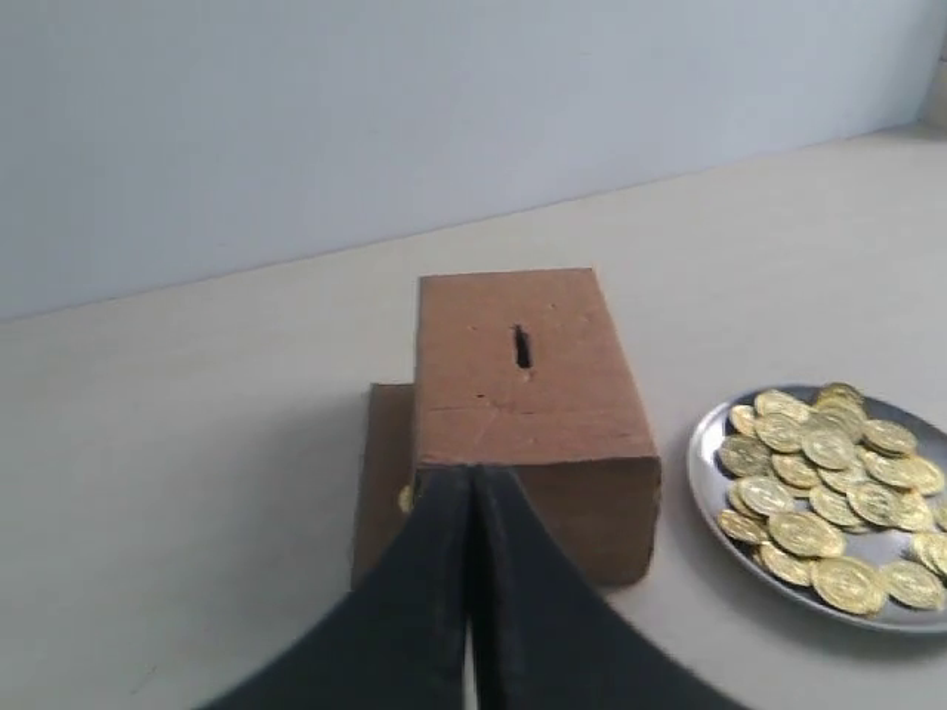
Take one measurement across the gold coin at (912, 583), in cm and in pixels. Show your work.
Actual size ~ 2.9 cm
Opposite edges: (912, 562), (912, 607)
Size in pixels = 607 - 562 = 45 px
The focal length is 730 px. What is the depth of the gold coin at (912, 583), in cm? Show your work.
Distance from the camera = focal length * actual size / size in pixels = 730 * 2.9 / 45 = 47.0 cm
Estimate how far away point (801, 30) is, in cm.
83.1
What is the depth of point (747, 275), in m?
0.718
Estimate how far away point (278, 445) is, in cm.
57.0
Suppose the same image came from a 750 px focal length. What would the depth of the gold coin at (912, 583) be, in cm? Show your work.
Distance from the camera = focal length * actual size / size in pixels = 750 * 2.9 / 45 = 48.3 cm
